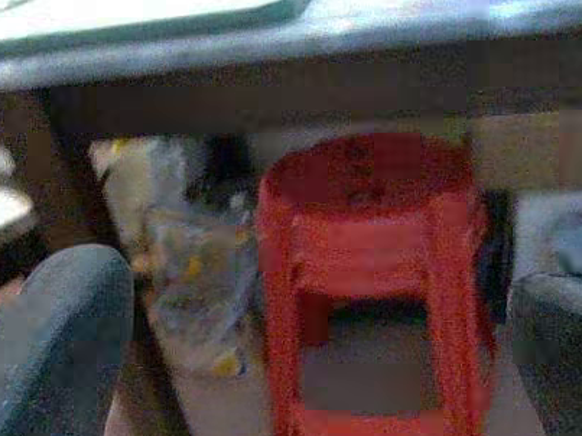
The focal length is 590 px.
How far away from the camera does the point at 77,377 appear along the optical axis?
0.246 ft

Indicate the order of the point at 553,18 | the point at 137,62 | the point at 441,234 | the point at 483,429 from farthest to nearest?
the point at 483,429
the point at 441,234
the point at 137,62
the point at 553,18

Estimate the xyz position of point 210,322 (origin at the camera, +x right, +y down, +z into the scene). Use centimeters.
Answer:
(-15.3, 19.8, 110.8)

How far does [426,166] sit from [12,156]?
1.734 ft

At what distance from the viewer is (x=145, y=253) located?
1.214m

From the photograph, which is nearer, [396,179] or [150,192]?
[396,179]

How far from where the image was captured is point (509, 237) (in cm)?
113.4

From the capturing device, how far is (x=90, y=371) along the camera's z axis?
0.080 metres

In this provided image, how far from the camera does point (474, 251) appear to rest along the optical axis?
0.789m

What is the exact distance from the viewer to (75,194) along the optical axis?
679 mm

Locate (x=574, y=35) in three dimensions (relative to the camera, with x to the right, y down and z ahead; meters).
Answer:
(0.232, -0.150, 0.492)

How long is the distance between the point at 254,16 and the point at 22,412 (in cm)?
51.0

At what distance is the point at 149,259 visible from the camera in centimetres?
117.0

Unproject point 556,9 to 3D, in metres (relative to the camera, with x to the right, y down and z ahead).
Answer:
(0.204, -0.160, 0.461)

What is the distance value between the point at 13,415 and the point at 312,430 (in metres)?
0.906

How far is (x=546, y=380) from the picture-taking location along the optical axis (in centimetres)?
9.0

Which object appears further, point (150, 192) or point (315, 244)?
point (150, 192)

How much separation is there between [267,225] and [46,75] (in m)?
0.353

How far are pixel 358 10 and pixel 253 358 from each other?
0.795 meters

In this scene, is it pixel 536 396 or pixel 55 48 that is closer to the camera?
pixel 536 396

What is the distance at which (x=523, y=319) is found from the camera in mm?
99

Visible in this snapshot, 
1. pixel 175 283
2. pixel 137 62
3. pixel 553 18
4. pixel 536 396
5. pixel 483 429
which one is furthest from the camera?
pixel 175 283

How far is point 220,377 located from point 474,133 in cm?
67.9
